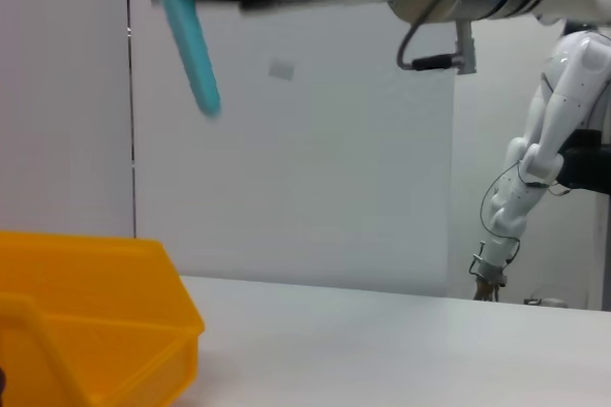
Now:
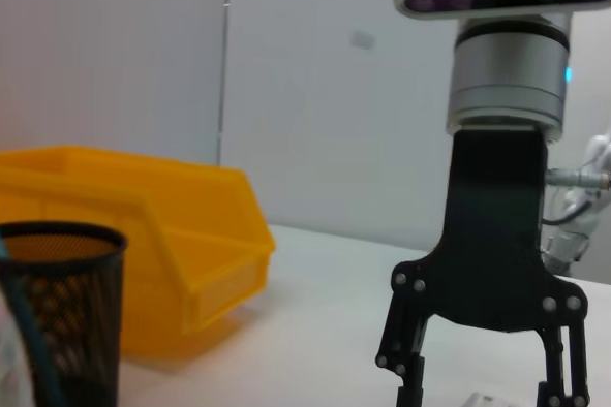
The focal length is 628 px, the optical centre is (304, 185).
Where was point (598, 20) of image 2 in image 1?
[504, 26]
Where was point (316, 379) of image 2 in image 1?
out of view
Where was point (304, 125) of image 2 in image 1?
[227, 167]
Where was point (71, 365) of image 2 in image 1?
out of view
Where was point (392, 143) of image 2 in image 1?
[323, 178]
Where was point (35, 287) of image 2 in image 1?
out of view
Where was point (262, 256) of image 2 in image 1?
[190, 342]
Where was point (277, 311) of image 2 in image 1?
[215, 399]
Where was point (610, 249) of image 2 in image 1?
[541, 247]
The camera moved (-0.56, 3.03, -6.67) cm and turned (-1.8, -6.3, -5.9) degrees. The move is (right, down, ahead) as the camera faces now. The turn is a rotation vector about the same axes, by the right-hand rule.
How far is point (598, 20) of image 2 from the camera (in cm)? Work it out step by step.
In image 1: (504, 26)
Lens distortion: small
Without the rotation = (504, 26) rotated by (1.8, 6.3, 5.9) degrees = (603, 24)
Shift in x = 603 - 598 = 5 px, too small to triangulate
Depth ≈ 232.5 cm
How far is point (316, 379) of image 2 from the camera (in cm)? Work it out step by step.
In image 1: out of view, so can't triangulate
Depth ≈ 43.2 cm
